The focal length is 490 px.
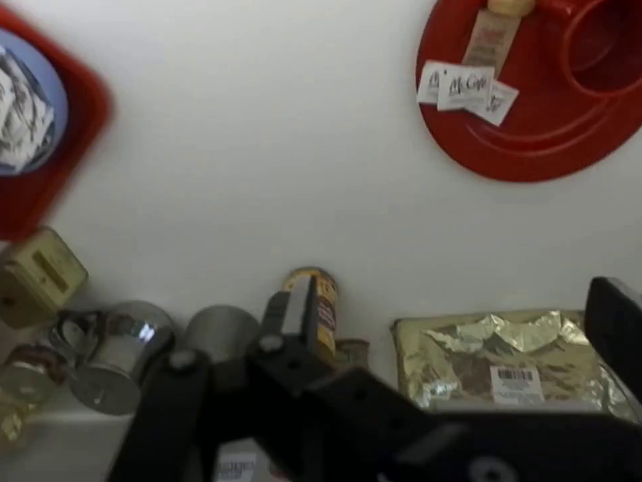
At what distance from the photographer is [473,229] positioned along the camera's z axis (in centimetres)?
59.8

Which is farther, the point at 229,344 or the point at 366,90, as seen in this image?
the point at 229,344

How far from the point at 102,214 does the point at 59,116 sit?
15.4 centimetres

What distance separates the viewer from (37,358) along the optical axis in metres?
0.67

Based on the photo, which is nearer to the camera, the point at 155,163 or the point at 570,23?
the point at 570,23

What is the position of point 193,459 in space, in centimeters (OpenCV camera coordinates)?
(-2.1, 3.7, 8.4)

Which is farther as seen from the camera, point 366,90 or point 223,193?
point 223,193

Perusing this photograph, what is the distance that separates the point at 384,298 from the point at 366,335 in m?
0.07

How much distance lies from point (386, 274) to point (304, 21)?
32.1cm

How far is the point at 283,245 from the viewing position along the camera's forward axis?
634 millimetres

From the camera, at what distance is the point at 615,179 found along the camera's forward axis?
546mm

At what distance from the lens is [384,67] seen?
1.664ft

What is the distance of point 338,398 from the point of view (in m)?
0.09

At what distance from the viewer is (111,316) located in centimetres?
67.9

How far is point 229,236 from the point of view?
634mm

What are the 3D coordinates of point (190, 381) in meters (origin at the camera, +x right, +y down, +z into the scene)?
(-0.026, 0.028, 0.100)

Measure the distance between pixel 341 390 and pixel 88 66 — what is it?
0.55 metres

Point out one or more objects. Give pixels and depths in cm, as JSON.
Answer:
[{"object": "cup", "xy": [618, 41], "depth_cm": 46.8}]
